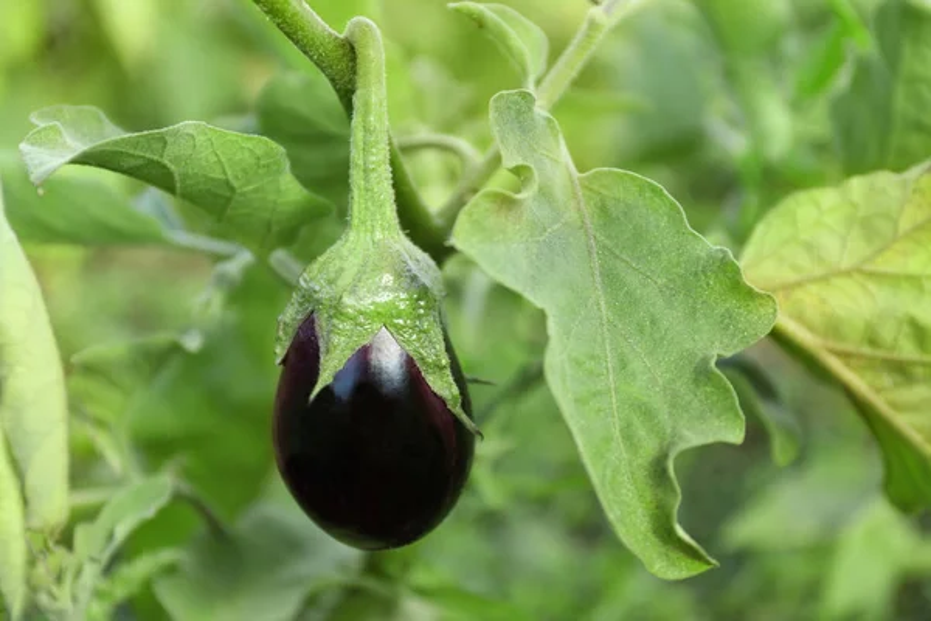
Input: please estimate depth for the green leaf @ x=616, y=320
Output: 55 cm.
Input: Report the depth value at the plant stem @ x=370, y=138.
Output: 56 cm.
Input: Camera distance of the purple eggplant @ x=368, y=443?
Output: 56 cm.
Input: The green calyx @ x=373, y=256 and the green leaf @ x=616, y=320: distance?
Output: 8 cm.
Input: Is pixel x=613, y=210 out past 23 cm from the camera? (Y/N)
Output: Y.
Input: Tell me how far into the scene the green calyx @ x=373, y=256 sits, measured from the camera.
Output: 57 cm.
